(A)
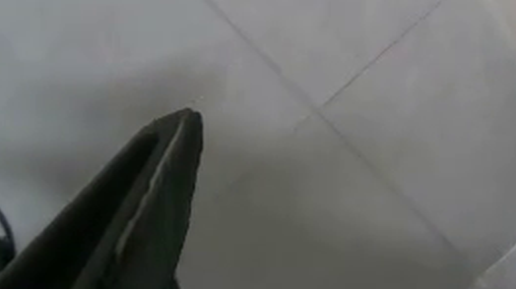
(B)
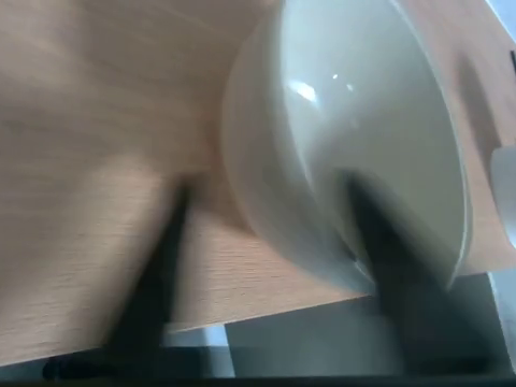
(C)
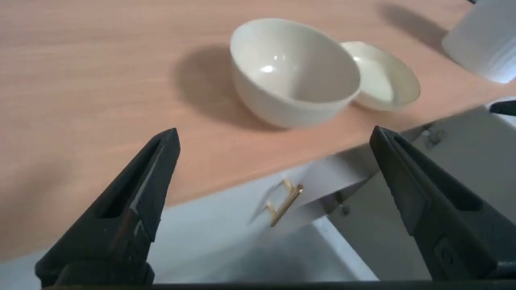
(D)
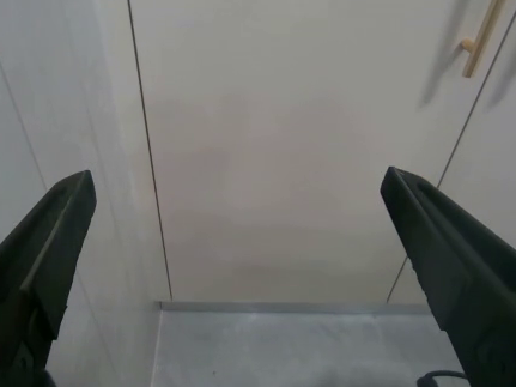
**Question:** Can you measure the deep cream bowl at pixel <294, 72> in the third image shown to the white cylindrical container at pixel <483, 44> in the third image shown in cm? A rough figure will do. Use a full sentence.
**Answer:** Going straight from the deep cream bowl at pixel <294, 72> in the third image shown to the white cylindrical container at pixel <483, 44> in the third image shown covers 44 cm.

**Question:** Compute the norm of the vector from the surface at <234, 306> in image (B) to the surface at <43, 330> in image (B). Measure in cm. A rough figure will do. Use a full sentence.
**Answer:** distance from the surface at <234, 306> in image (B) to the surface at <43, 330> in image (B) is roughly 8 cm

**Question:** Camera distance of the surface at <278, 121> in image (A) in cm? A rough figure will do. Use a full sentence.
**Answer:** The distance between the camera and the surface at <278, 121> in image (A) comes out to 64 cm.

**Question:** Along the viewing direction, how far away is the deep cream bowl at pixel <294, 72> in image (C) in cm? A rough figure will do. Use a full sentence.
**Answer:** The distance between the lens and the deep cream bowl at pixel <294, 72> in image (C) is 34 cm.

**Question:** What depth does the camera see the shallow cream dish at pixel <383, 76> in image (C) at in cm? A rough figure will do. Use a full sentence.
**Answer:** Looking through the camera, the shallow cream dish at pixel <383, 76> in image (C) is about 43 cm away.

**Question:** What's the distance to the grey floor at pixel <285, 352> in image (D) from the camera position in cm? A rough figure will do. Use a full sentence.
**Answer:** Seen from the camera, the grey floor at pixel <285, 352> in image (D) lies at a depth of 75 cm.

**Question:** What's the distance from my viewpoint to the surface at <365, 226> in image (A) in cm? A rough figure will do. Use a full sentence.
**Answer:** The range from the camera to the surface at <365, 226> in image (A) is 74 cm.

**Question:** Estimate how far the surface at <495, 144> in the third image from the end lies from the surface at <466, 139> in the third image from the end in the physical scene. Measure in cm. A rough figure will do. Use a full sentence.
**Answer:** The vector from the surface at <466, 139> in the third image from the end to the surface at <495, 144> in the third image from the end has a length of 15 cm.

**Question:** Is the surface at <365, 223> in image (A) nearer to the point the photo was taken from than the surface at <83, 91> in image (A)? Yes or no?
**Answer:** no

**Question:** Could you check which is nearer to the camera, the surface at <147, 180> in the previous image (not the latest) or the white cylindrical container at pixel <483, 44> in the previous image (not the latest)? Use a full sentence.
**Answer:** Comparing how far the surface at <147, 180> in the previous image (not the latest) and the white cylindrical container at pixel <483, 44> in the previous image (not the latest) are from the camera, the nearer is the surface at <147, 180> in the previous image (not the latest).

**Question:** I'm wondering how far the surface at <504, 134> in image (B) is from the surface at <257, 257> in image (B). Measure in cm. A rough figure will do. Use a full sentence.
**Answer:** The Euclidean distance from the surface at <257, 257> in image (B) to the surface at <504, 134> in image (B) measures 66 cm.

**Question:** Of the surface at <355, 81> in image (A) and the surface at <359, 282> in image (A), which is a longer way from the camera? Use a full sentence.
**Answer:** Of the surface at <355, 81> in image (A) and the surface at <359, 282> in image (A), the one farther from the camera is the surface at <359, 282> in image (A).

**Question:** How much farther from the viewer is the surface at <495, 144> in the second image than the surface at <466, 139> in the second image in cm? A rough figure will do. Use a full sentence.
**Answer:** Along the optical axis, the surface at <495, 144> in the second image is offset behind the surface at <466, 139> in the second image by 11 cm.

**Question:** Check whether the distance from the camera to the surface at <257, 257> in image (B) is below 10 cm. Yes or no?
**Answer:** no

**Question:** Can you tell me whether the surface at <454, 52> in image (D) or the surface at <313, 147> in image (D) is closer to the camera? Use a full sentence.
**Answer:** Between the surface at <454, 52> in image (D) and the surface at <313, 147> in image (D), the one that comes first in depth is the surface at <454, 52> in image (D).

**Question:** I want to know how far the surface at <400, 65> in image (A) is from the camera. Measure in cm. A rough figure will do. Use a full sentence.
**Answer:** The surface at <400, 65> in image (A) appears at a camera distance of 63 cm.

